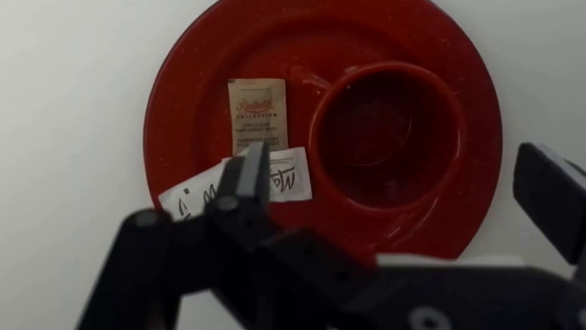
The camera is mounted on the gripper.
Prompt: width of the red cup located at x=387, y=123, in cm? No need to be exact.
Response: Around 10 cm

